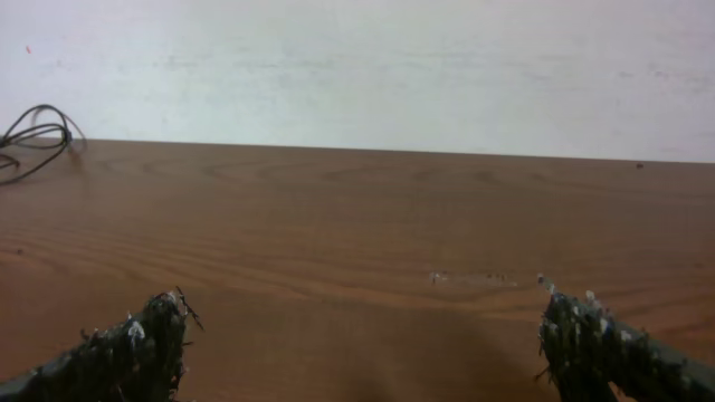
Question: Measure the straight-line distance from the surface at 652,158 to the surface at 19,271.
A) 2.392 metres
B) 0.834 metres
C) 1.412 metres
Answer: B

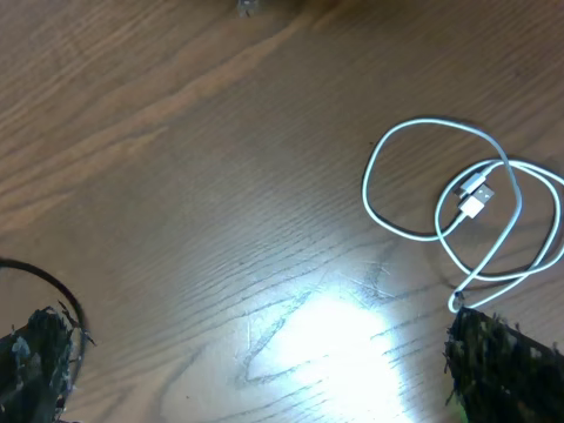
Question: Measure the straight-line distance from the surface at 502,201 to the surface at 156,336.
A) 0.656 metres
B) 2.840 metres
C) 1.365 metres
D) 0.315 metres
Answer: D

